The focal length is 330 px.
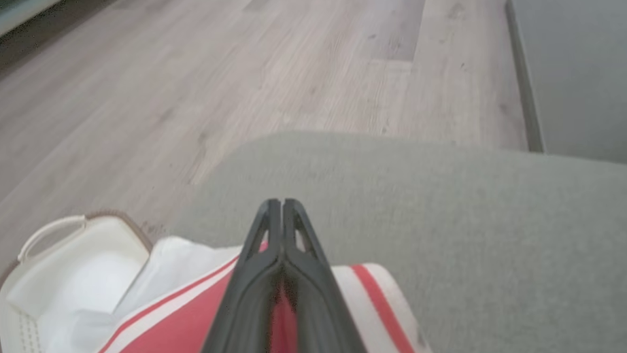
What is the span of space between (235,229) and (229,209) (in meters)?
0.025

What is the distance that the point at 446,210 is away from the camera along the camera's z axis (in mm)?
246

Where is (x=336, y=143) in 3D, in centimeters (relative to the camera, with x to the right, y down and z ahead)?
(2.1, -3.1, 31.8)

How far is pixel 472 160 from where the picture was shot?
286mm

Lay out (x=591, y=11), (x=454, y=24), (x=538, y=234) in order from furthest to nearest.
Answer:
(x=454, y=24) → (x=591, y=11) → (x=538, y=234)

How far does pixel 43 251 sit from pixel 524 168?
26.10 inches

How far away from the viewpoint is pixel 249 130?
884 mm

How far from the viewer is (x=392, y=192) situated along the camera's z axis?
26.2cm

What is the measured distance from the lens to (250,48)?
1.175 metres

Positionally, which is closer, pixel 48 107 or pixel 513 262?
pixel 513 262

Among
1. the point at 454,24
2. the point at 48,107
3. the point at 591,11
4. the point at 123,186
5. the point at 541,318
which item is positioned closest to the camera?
the point at 541,318

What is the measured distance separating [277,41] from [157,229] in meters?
0.815

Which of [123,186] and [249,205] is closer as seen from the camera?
[249,205]

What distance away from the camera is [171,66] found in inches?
44.59

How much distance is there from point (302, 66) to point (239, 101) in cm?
24.3

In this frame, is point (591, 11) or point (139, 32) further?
point (139, 32)

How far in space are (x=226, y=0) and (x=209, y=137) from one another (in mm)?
931

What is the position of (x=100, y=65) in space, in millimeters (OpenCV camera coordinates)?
(-802, -422, 1178)

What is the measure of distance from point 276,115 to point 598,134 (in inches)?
26.31

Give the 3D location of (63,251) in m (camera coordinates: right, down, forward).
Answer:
(-0.416, 0.126, 0.507)

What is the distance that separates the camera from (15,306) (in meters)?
0.453

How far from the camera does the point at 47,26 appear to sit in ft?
4.839

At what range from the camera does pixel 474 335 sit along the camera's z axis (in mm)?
184
